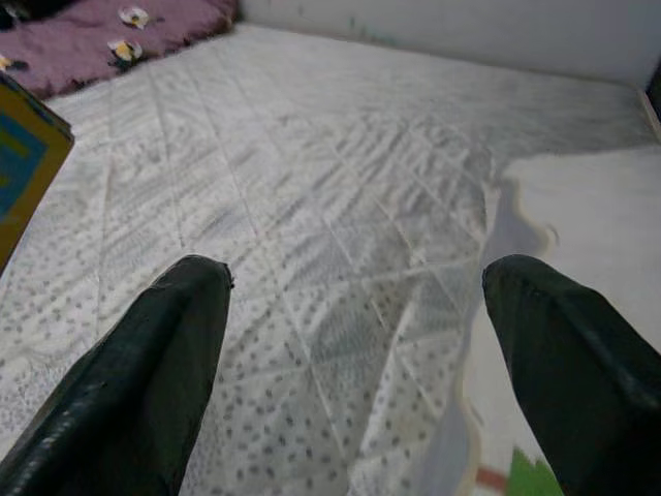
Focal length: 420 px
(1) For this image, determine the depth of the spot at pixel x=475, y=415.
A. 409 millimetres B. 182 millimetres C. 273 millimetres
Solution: C. 273 millimetres
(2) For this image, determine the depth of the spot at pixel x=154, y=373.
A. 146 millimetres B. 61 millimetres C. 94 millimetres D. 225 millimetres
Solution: B. 61 millimetres
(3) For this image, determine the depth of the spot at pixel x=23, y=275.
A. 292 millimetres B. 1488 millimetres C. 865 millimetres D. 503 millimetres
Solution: D. 503 millimetres
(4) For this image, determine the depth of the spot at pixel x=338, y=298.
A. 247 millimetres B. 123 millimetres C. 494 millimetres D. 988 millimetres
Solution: C. 494 millimetres
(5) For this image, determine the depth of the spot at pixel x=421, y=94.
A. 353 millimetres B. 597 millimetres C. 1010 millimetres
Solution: C. 1010 millimetres
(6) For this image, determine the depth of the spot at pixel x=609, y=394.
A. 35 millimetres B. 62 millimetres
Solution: B. 62 millimetres
